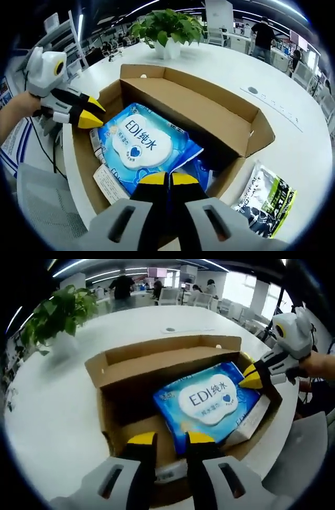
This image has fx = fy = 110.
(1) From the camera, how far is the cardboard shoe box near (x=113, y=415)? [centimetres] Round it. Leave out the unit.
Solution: 14
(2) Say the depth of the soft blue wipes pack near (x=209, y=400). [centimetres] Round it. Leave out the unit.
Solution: 16
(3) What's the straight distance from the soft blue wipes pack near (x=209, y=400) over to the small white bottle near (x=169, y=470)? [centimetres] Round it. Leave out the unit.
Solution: 12
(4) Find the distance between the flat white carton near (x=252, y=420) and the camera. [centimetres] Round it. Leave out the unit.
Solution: 14
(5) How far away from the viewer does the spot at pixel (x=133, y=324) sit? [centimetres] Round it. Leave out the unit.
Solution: 48
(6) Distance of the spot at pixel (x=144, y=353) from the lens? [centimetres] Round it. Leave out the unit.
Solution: 28
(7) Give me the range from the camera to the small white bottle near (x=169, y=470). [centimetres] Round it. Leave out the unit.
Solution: 12
